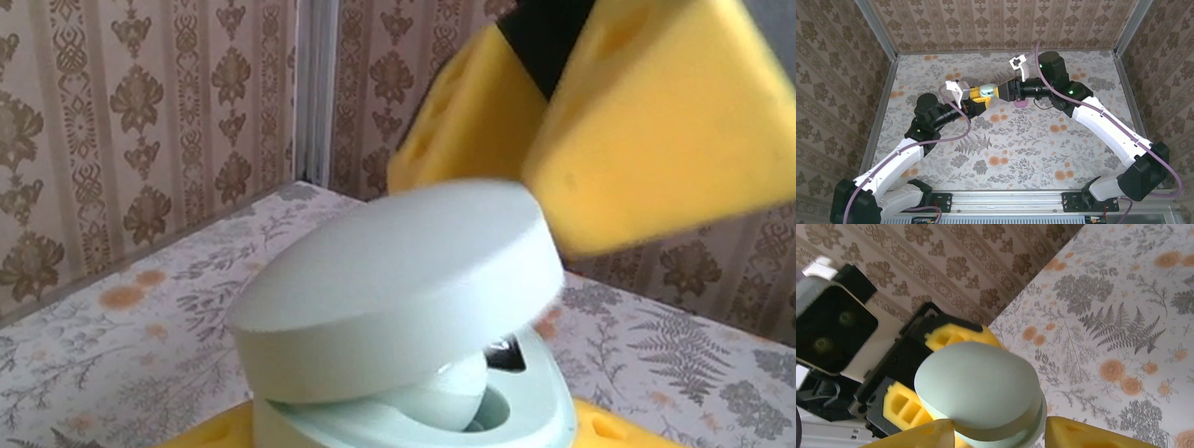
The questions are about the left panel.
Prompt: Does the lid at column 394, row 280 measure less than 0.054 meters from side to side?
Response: Yes

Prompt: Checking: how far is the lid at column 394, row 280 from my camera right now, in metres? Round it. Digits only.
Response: 0.06

